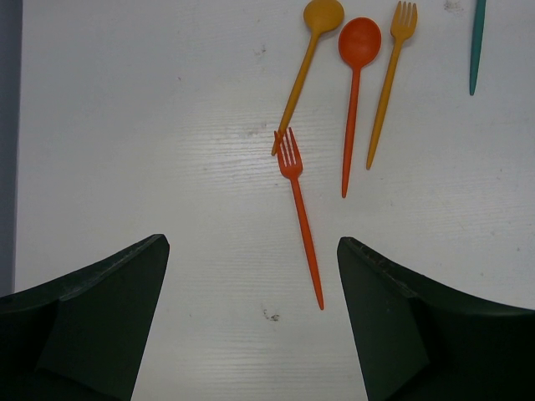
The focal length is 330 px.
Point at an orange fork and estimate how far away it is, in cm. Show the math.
Position in the image: (290, 164)
Opposite edges: (283, 135), (322, 292)
Apparent size = √((322 − 283)² + (292 − 135)²) = 162 px
True size ≈ 15.8 cm
Depth = focal length × true size ÷ apparent size = 330 × 15.8 ÷ 162 = 32.2 cm
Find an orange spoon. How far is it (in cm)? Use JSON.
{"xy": [359, 42], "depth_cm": 31.6}
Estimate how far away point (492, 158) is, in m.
0.302
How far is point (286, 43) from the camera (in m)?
0.339
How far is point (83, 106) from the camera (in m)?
0.362
